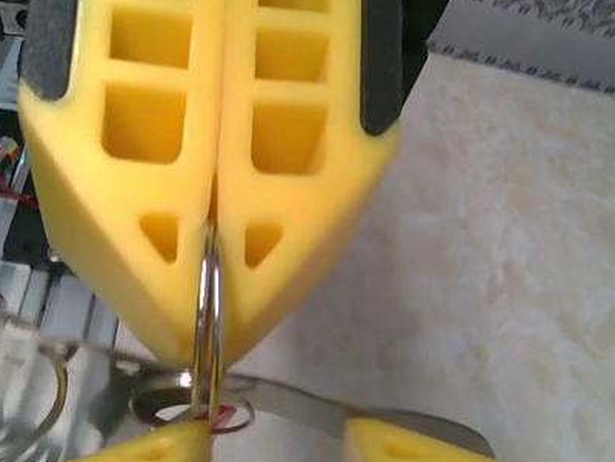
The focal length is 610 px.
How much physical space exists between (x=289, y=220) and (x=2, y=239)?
0.37 meters

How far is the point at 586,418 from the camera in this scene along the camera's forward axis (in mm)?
451

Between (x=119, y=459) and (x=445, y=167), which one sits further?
(x=445, y=167)

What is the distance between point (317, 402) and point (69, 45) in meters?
0.34

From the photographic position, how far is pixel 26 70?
0.07 m

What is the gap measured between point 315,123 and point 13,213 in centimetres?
37.9

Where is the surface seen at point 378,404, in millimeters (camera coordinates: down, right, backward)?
(115, 47, -407)

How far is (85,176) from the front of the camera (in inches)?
2.85

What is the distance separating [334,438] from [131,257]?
335 millimetres

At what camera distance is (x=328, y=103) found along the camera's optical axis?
0.270 feet

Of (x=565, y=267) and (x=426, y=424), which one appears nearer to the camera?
(x=426, y=424)

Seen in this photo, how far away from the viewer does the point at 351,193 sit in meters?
0.08

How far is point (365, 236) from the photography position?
0.49 m

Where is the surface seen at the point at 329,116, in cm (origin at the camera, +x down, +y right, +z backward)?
(-1.6, 0.3, -8.2)

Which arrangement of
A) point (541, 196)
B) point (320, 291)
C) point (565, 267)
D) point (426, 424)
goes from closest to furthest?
1. point (426, 424)
2. point (320, 291)
3. point (565, 267)
4. point (541, 196)

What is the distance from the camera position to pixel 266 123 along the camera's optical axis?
0.271 ft

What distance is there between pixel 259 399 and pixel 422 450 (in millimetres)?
306

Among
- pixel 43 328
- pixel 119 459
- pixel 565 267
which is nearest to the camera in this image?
pixel 119 459

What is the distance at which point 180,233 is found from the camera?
0.243 ft

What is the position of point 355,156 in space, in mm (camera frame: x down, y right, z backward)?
(-10, 6, -82)

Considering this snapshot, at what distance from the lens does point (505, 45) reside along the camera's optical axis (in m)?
0.76

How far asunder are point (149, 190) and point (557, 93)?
2.369 feet

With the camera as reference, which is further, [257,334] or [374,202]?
[374,202]
